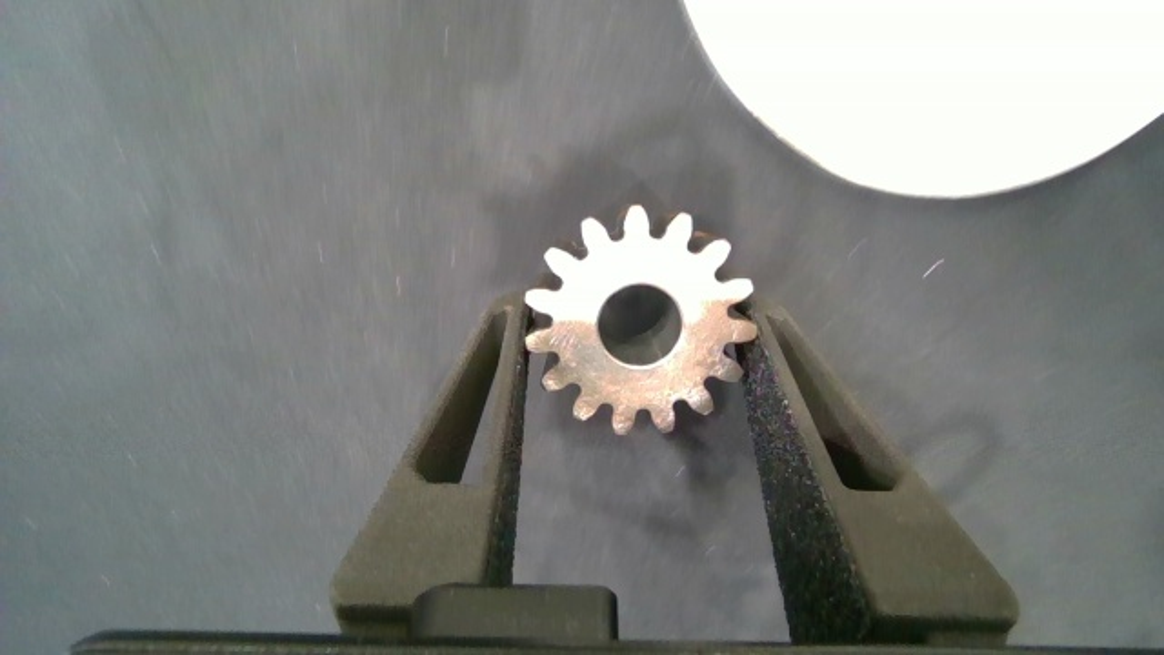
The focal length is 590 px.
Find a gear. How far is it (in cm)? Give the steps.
Pixel: (641, 361)
Edge pixels: (635, 206), (644, 408)
Span in the image = √((644 - 635)² + (408 - 206)²) = 202 px
Actual span ≈ 4.1 cm
Depth = focal length · actual span / span in the image = 590 · 4.1 / 202 = 12.0 cm
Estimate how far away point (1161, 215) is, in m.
0.148
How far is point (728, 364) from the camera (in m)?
0.118
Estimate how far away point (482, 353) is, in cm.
10.0
